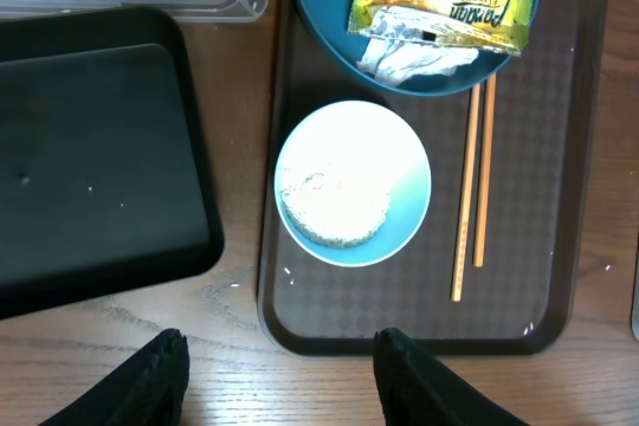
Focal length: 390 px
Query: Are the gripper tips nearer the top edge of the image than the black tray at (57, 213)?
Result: No.
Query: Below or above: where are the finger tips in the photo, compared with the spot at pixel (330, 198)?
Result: The finger tips appear below the spot at pixel (330, 198) in the photo.
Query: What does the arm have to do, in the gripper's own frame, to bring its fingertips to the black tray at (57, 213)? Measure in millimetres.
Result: In the end effector's own frame, reaching the black tray at (57, 213) takes a move of 163 mm to the left, 52 mm down and 183 mm forward.
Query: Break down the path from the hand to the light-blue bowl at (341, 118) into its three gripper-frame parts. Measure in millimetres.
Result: Roughly 47 mm to the right, 10 mm up and 216 mm forward.
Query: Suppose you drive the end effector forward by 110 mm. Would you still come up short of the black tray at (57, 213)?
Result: Yes.
